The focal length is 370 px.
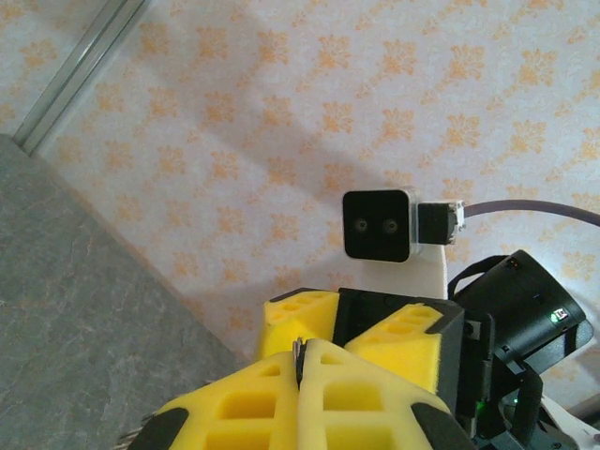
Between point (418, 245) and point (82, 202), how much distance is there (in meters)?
0.655

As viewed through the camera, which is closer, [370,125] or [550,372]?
[370,125]

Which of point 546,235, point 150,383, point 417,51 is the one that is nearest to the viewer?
point 150,383

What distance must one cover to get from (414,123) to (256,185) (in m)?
0.267

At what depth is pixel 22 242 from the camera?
19.18 inches

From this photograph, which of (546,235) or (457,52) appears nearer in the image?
(457,52)

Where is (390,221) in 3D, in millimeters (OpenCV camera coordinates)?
(53, -2, 204)

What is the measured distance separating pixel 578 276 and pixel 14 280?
2.645 feet

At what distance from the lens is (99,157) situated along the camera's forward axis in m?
0.640

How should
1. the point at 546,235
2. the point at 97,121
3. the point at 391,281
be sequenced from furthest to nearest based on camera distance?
the point at 97,121, the point at 546,235, the point at 391,281

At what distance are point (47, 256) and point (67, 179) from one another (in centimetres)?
21.7

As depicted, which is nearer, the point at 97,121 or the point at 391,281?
the point at 391,281

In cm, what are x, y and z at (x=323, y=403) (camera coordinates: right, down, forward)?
(0.5, 3.1, 6.5)

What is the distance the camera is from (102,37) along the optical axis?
55.8cm

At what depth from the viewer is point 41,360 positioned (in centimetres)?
40.6

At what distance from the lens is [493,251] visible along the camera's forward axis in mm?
592

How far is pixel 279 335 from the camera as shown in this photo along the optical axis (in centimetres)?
15.1

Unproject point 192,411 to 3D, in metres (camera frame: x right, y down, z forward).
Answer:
(-0.017, 0.031, 0.061)

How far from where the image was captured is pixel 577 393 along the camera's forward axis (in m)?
0.637

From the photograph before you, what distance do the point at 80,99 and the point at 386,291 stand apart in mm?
622

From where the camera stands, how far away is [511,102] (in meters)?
0.527

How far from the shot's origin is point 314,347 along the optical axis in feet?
0.267

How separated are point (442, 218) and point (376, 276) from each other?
52 mm
